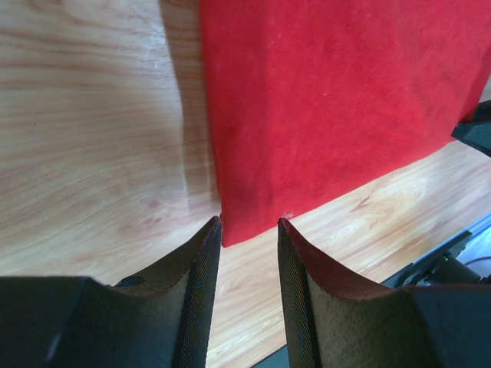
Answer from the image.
Only counting the approach direction, the red cloth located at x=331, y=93 is forward of the fingertip plane by 2.2 inches.
Measured sideways from the fingers, the position of the red cloth is 1.7 inches to the right.
